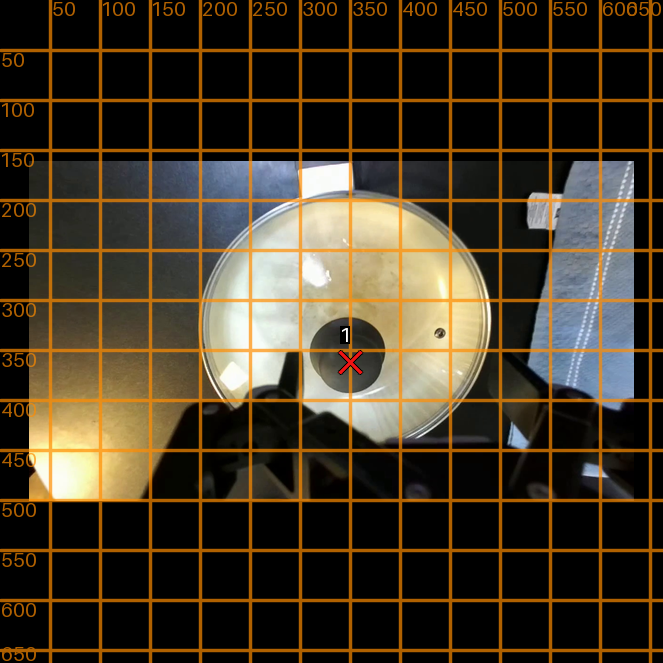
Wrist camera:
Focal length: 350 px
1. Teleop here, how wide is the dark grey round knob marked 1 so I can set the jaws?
about 0.060 m
